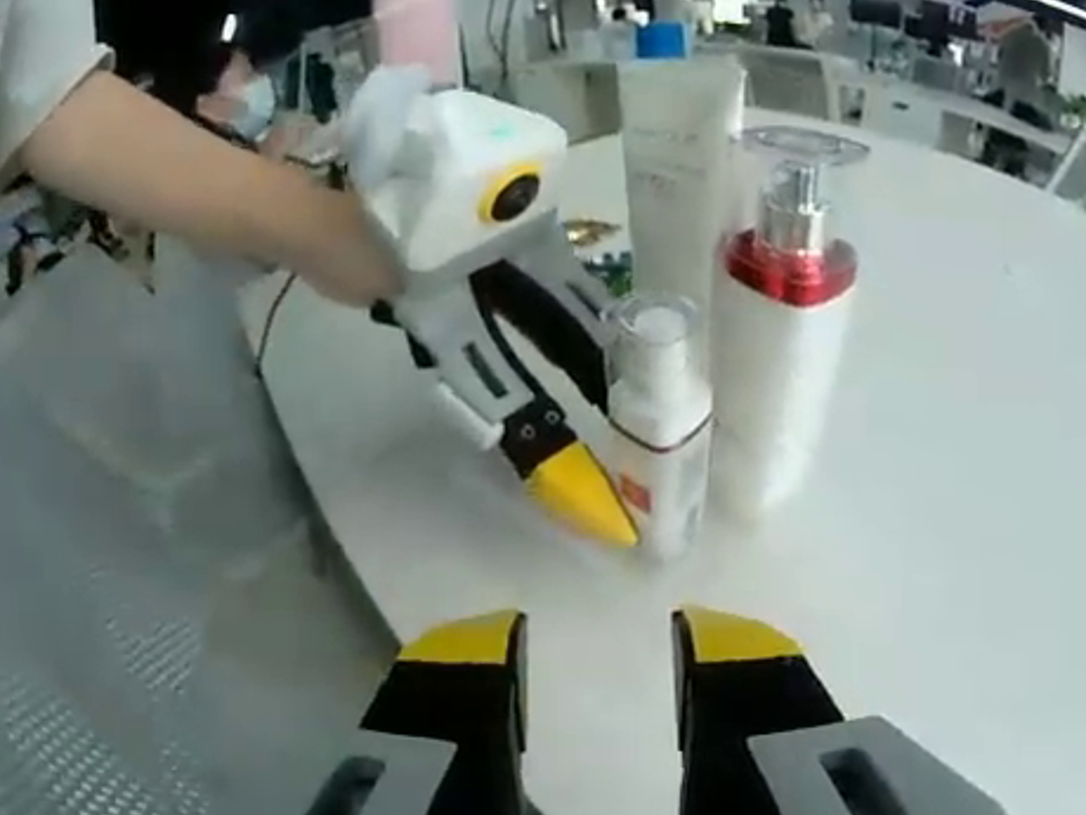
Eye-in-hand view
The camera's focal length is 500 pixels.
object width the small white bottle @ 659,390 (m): 0.032
